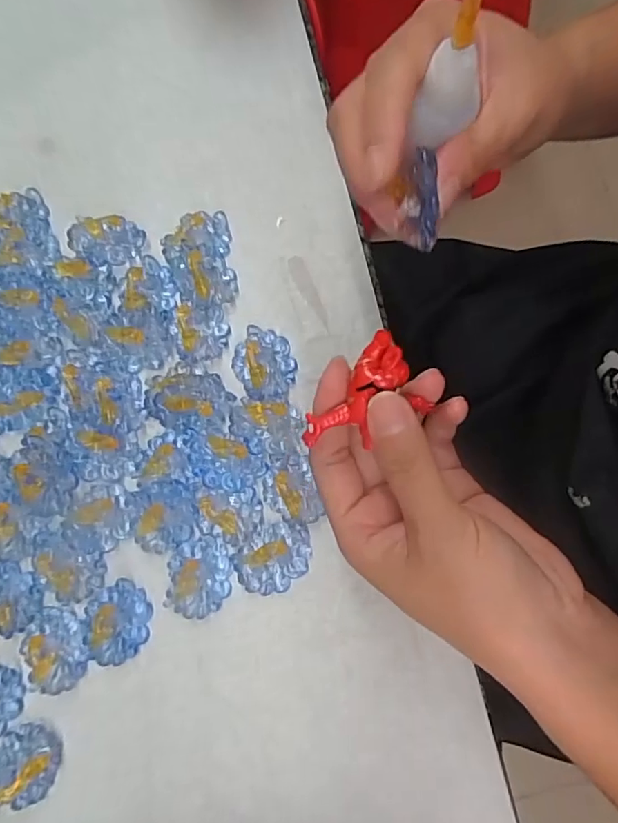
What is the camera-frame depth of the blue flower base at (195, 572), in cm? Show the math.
Edge pixels: (203, 536), (203, 617)
Physical size parallel to the image plane ~ 3.9 cm
Size in the image = 617 - 536 = 81 px
Focal length ~ 520 px
Distance from the camera = focal length * physical size / size in the image = 520 * 3.9 / 81 = 25.0 cm
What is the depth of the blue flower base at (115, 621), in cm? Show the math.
Edge pixels: (118, 579), (118, 665)
Physical size parallel to the image plane ~ 4.1 cm
Size in the image = 665 - 579 = 86 px
Distance from the camera = focal length * physical size / size in the image = 520 * 4.1 / 86 = 24.8 cm
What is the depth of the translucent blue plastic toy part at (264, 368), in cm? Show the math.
Edge pixels: (257, 327), (257, 400)
Physical size parallel to the image plane ~ 3.8 cm
Size in the image = 400 - 327 = 73 px
Distance from the camera = focal length * physical size / size in the image = 520 * 3.8 / 73 = 27.1 cm
